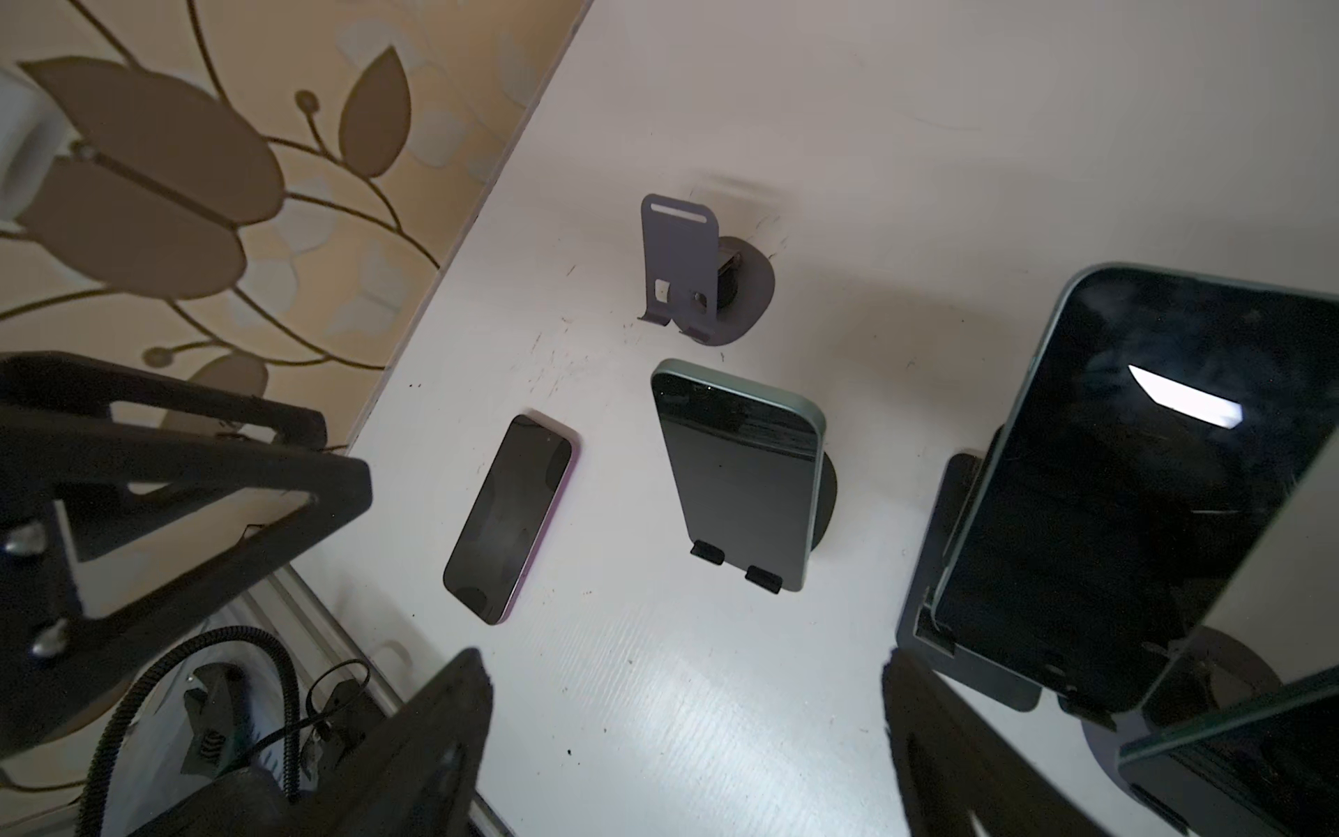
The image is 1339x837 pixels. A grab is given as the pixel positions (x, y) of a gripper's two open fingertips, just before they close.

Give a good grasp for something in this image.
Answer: [[647, 408], [837, 495]]

